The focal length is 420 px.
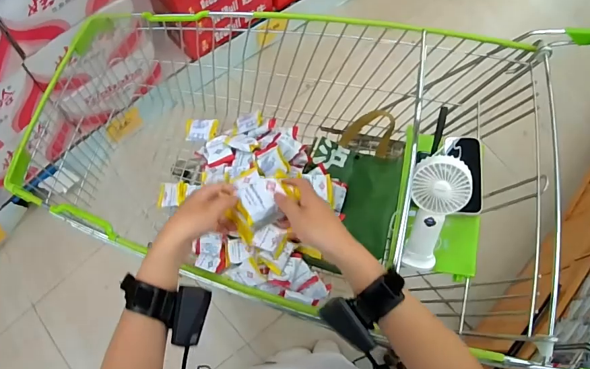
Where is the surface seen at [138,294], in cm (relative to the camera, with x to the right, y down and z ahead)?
(-16.9, 11.9, 41.2)

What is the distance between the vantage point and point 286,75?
175.0 cm

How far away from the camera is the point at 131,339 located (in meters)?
0.38

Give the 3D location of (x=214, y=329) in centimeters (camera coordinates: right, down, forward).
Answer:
(-24.8, 44.6, 120.1)

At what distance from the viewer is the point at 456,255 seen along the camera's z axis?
2.121ft

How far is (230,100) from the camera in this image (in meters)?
1.82

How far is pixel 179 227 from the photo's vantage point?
0.45 meters

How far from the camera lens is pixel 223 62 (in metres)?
1.77

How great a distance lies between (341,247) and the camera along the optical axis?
0.43 meters

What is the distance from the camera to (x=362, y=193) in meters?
0.95

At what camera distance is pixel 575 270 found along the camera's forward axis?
857 millimetres

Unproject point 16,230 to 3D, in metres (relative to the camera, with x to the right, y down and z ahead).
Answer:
(-1.065, 0.189, 1.319)
